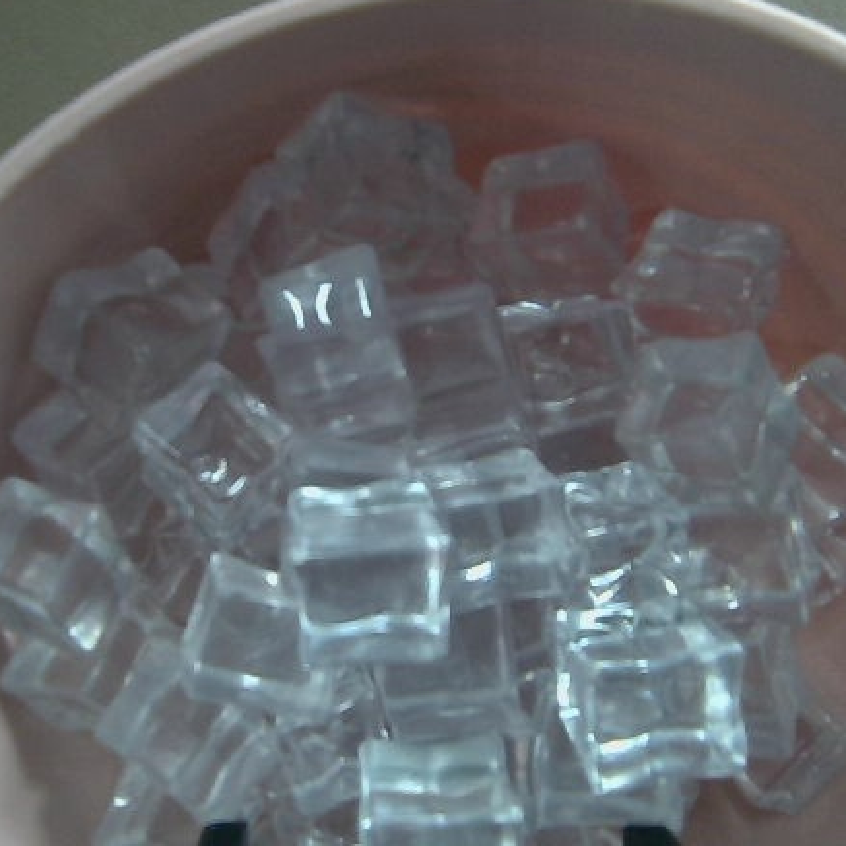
Input: If an object sitting exactly at the photo's centre swapped places with the pink bowl at (732, 107), which way would the pink bowl at (732, 107) move, right or left?
Output: Left.
Input: Turning the picture 90 degrees anticlockwise into portrait, which half would hold the pink bowl at (732, 107), the bottom or top?
Output: Top.
